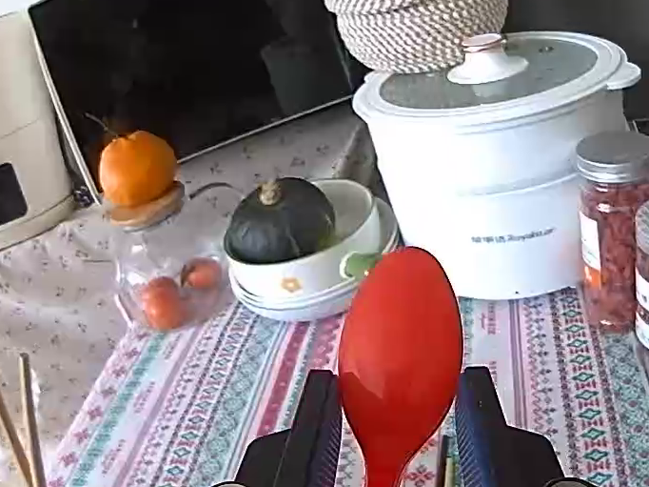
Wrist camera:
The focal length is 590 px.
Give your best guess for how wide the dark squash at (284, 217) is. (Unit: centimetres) 10.1
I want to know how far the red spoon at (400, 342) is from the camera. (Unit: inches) 4.7
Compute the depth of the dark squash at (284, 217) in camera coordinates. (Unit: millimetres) 507
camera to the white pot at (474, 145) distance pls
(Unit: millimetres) 402
